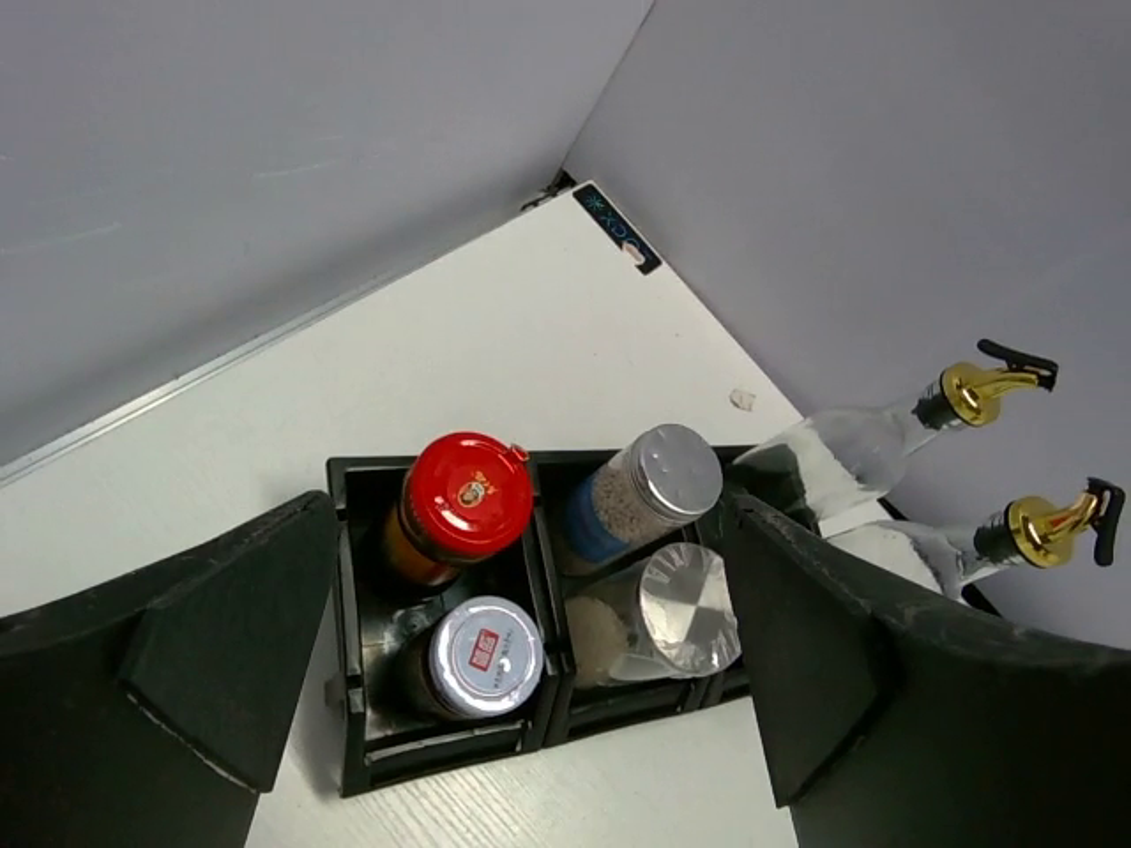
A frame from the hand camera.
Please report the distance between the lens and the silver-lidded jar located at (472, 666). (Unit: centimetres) 35.6 cm.
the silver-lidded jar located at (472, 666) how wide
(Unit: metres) 0.059 m.
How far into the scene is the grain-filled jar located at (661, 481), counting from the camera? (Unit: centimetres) 39.1 cm.
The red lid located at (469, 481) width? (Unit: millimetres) 66 mm.
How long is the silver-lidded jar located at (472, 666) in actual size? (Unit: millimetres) 83 mm.
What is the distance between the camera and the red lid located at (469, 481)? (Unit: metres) 0.354 m.
